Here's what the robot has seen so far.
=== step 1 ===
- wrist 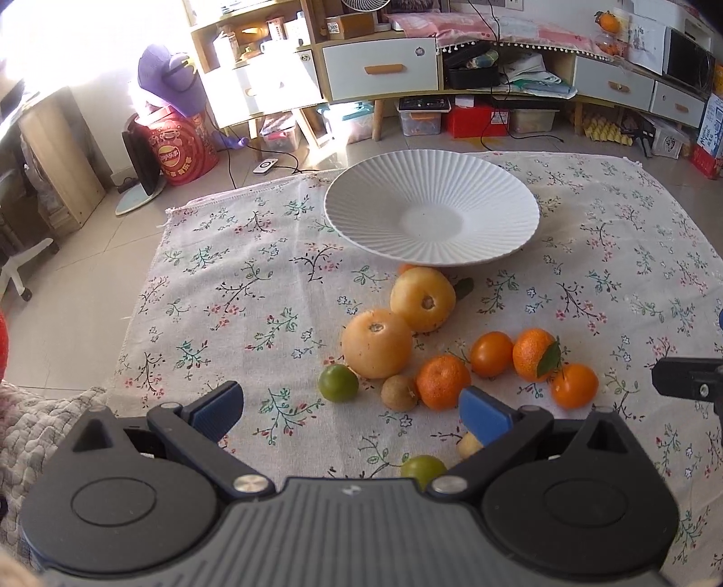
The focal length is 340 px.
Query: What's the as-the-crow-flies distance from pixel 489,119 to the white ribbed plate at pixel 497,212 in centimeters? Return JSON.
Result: {"result_cm": 98.8}
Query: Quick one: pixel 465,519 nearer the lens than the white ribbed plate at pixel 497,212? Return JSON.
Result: {"result": true}
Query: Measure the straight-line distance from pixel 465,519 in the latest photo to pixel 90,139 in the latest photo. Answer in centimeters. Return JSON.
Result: {"result_cm": 198.4}
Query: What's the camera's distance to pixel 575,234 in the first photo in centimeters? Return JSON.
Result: {"result_cm": 30.1}
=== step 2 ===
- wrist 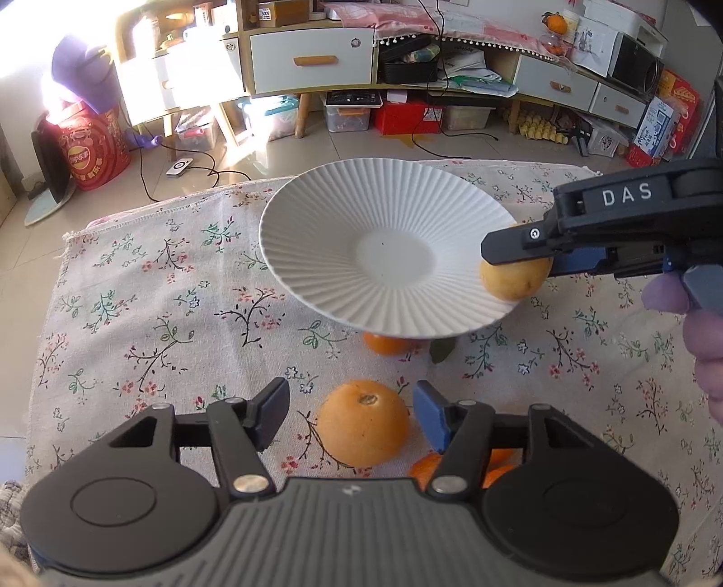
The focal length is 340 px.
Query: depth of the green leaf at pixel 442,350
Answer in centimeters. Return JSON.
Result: {"result_cm": 23.5}
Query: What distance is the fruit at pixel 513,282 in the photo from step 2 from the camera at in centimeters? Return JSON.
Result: {"result_cm": 17.0}
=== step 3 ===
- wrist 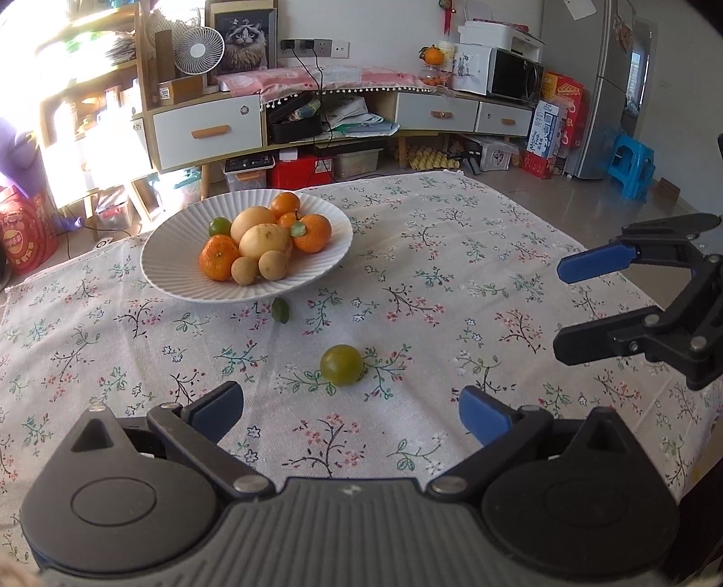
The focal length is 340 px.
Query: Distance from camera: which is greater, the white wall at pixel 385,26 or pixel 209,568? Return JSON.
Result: {"result": "white wall at pixel 385,26"}
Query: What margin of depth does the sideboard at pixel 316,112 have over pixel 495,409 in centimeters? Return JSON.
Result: {"result_cm": 92.9}
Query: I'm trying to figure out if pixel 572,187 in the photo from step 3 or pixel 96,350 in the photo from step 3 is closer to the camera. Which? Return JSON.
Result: {"result": "pixel 96,350 in the photo from step 3"}
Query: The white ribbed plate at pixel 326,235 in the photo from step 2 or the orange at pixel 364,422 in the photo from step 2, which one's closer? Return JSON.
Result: {"result": "orange"}
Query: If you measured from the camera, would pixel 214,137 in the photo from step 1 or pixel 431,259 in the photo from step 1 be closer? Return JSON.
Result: {"result": "pixel 431,259 in the photo from step 1"}
